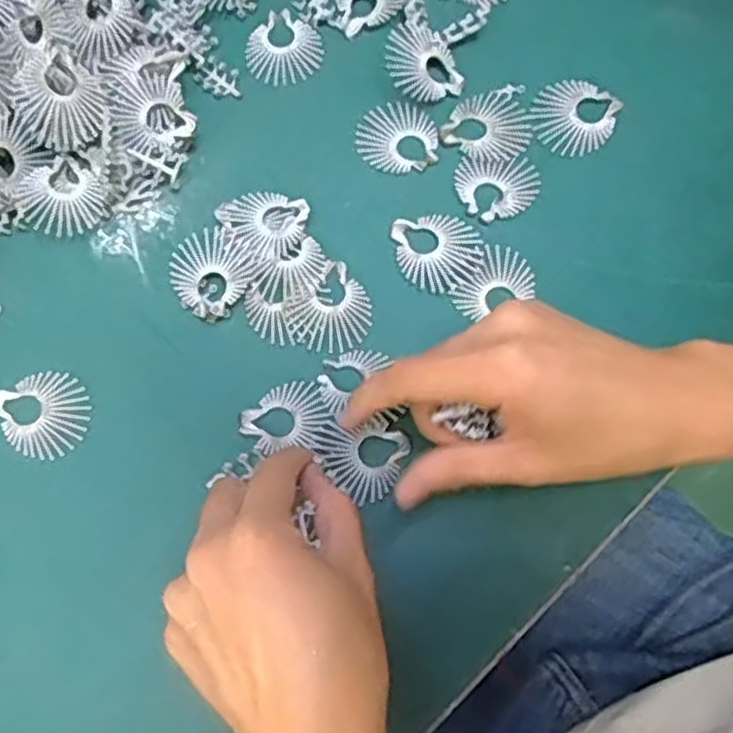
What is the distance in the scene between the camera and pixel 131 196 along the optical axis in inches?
14.79

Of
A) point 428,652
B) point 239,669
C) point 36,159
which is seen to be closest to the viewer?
point 239,669

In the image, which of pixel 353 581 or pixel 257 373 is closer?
pixel 353 581

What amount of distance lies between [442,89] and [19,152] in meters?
0.215

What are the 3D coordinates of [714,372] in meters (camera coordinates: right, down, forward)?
(0.128, 0.002, 0.297)

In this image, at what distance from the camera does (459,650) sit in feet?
1.087

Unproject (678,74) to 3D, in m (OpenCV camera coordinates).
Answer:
(0.160, -0.151, 0.414)

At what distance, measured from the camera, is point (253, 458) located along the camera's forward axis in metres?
0.343

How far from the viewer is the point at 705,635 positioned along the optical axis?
431 mm

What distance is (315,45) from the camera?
411 mm

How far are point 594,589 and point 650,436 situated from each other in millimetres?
191

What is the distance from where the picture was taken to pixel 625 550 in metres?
0.451

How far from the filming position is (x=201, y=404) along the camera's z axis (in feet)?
1.166

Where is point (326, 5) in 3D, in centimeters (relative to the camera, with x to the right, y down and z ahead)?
(-2.2, -19.3, 41.5)

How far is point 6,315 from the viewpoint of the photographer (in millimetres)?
359

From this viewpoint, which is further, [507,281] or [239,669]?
[507,281]

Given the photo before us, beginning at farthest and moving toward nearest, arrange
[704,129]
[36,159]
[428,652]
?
[704,129] → [36,159] → [428,652]

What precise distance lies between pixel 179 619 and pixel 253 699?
1.49 inches

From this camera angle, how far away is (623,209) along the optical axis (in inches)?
15.32

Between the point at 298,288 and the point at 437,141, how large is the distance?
107mm

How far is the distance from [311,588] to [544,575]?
0.134m

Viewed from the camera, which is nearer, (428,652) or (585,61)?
(428,652)

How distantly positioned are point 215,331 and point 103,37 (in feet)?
0.508
